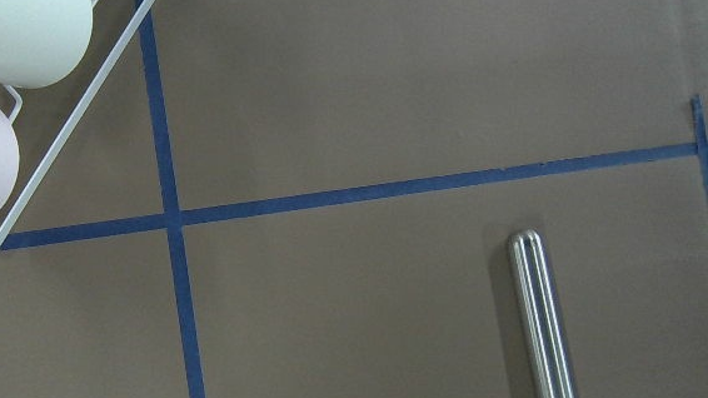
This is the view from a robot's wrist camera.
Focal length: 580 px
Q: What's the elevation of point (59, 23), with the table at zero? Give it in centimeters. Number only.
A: 11.1
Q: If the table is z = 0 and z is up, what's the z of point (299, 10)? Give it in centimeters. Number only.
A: 0.0
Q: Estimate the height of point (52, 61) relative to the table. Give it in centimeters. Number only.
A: 10.1
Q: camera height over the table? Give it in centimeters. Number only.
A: 39.4
